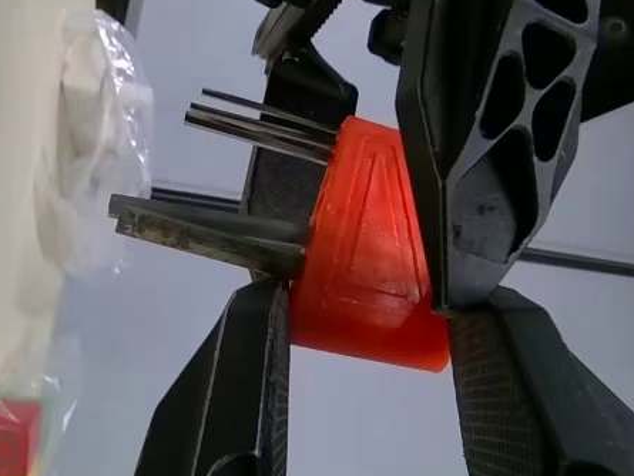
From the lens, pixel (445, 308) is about 89 millimetres away.
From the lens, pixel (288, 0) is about 134 millimetres away.
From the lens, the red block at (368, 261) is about 93 millimetres away.
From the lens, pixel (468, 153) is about 82 millimetres away.
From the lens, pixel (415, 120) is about 86 millimetres away.
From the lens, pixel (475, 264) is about 88 millimetres away.
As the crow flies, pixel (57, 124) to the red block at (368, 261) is 468 millimetres.
